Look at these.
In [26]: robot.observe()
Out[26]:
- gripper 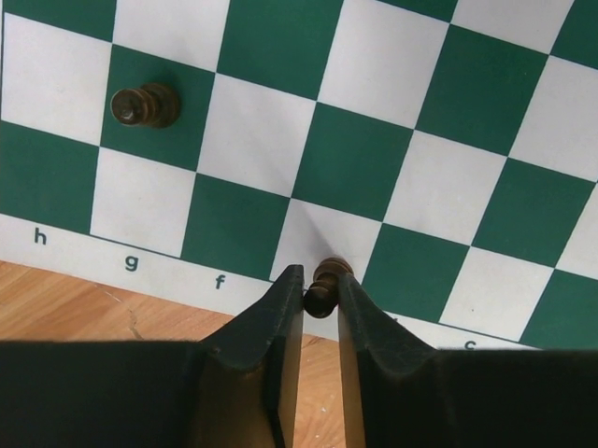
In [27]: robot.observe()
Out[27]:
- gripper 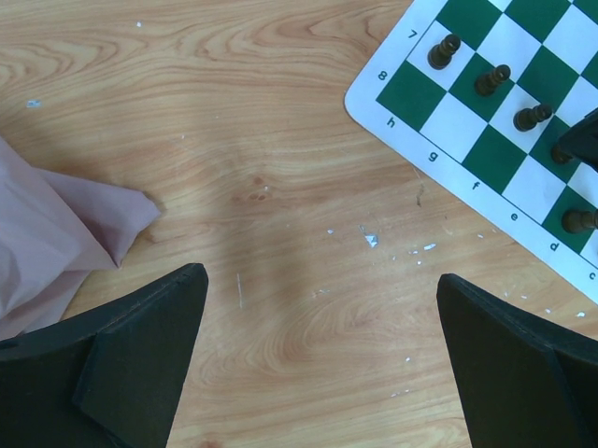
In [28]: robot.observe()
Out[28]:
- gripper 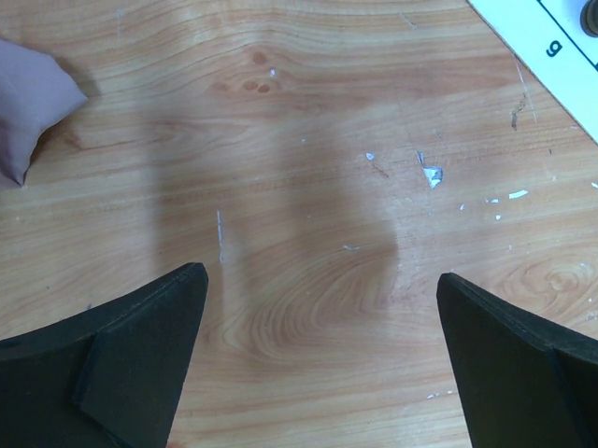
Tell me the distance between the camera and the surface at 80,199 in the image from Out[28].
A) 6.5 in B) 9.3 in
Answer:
A
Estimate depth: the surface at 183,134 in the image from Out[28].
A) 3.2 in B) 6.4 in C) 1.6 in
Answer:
B
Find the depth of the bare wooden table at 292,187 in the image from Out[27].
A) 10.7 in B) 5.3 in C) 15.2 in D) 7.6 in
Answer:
A
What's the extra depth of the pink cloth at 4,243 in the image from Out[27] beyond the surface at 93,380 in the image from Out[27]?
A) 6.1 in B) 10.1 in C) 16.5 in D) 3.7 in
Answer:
D
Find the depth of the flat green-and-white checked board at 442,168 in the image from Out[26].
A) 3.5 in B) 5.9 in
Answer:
B
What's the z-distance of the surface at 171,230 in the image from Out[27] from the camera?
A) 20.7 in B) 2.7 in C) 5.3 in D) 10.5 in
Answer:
D
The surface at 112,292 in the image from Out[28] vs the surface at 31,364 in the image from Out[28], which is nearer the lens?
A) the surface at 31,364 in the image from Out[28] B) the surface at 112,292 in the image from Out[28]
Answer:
A
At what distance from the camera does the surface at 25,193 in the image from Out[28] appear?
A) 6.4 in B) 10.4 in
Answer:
A
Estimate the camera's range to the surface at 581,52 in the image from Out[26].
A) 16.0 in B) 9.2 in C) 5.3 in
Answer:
C
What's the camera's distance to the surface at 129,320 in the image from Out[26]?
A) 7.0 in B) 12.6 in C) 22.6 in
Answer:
A
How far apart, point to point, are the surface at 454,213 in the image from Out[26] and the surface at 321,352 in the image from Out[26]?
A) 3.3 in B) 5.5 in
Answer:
A
